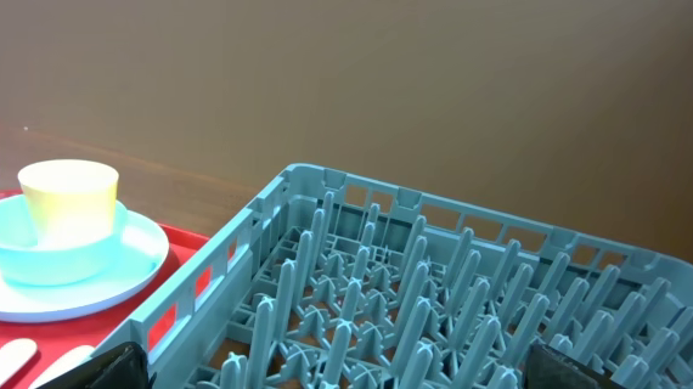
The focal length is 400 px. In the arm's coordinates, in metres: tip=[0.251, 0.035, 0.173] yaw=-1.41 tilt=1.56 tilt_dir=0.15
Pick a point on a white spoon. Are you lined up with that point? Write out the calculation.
White spoon: pixel (16, 353)
Where the gripper would land if it went straight down: below the picture
Gap right in the picture ≈ -0.194 m
Gap up in the picture ≈ 0.138 m
Picture right, in the arm's axes = (cos(yaw), sin(yaw)) = (cos(-1.41), sin(-1.41)) = (0.160, -0.987)
Picture up, in the arm's axes = (-sin(yaw), cos(yaw)) = (0.987, 0.160)
Move = gap right * picture right + gap up * picture up = -0.194 * (0.160, -0.987) + 0.138 * (0.987, 0.160) = (0.105, 0.214) m
Target = tip + move = (0.251, 0.035) + (0.105, 0.214) = (0.356, 0.249) m
Distance to move = sqrt(0.105^2 + 0.214^2) = 0.238 m
Lined up (within 0.02 m)? 0.238 >= 0.02, so no
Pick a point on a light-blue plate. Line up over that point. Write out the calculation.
Light-blue plate: pixel (5, 302)
Where the gripper would land if it went straight down: below the picture
Gap right in the picture ≈ -0.239 m
Gap up in the picture ≈ 0.189 m
Picture right, in the arm's axes = (cos(yaw), sin(yaw)) = (cos(-1.41), sin(-1.41)) = (0.160, -0.987)
Picture up, in the arm's axes = (-sin(yaw), cos(yaw)) = (0.987, 0.160)
Move = gap right * picture right + gap up * picture up = -0.239 * (0.160, -0.987) + 0.189 * (0.987, 0.160) = (0.148, 0.266) m
Target = tip + move = (0.251, 0.035) + (0.148, 0.266) = (0.399, 0.301) m
Distance to move = sqrt(0.148^2 + 0.266^2) = 0.304 m
Already lined up (within 0.02 m)? 0.304 >= 0.02, so no
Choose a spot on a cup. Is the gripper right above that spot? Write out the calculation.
Cup: pixel (67, 186)
Where the gripper would land if it went straight down: below the picture
Gap right in the picture ≈ -0.226 m
Gap up in the picture ≈ 0.260 m
Picture right, in the arm's axes = (cos(yaw), sin(yaw)) = (cos(-1.41), sin(-1.41)) = (0.160, -0.987)
Picture up, in the arm's axes = (-sin(yaw), cos(yaw)) = (0.987, 0.160)
Move = gap right * picture right + gap up * picture up = -0.226 * (0.160, -0.987) + 0.260 * (0.987, 0.160) = (0.220, 0.265) m
Target = tip + move = (0.251, 0.035) + (0.220, 0.265) = (0.471, 0.300) m
Distance to move = sqrt(0.220^2 + 0.265^2) = 0.344 m
Lined up (within 0.02 m)? 0.344 >= 0.02, so no
